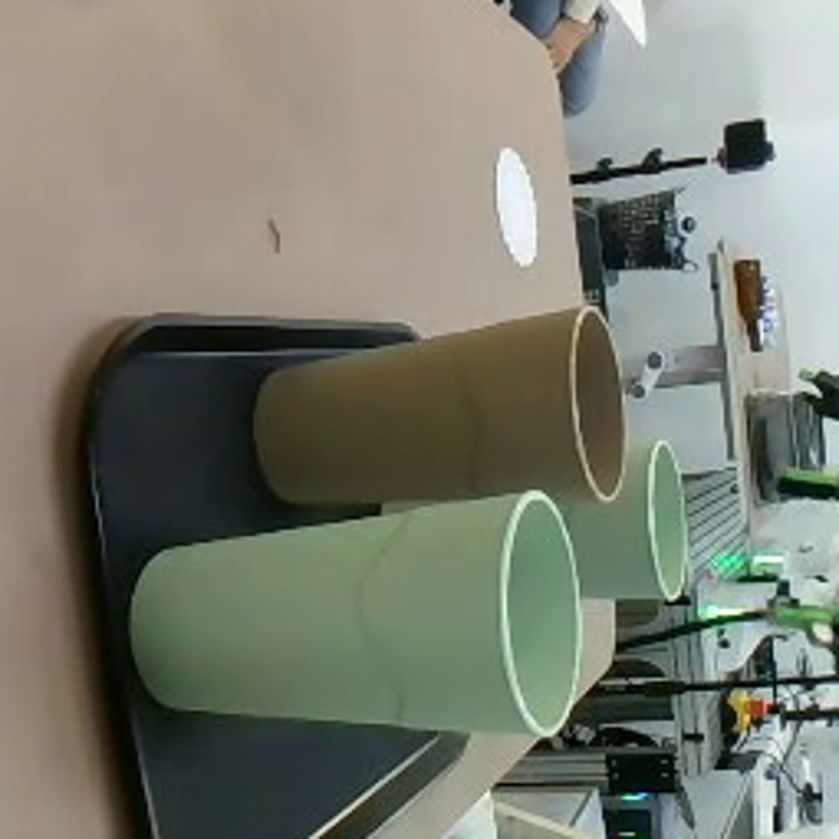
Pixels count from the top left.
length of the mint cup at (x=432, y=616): 17.3 centimetres
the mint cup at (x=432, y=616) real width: 7.1 centimetres
